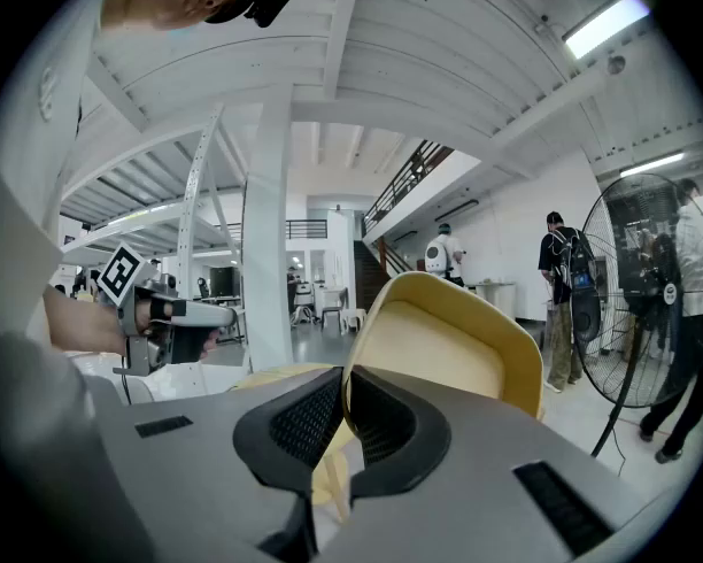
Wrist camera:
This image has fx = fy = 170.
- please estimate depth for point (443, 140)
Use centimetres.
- 149.7 centimetres
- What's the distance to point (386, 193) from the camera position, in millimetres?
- 5217 millimetres
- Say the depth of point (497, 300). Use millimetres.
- 2706 millimetres
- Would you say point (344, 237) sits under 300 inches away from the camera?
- yes
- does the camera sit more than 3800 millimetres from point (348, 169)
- yes
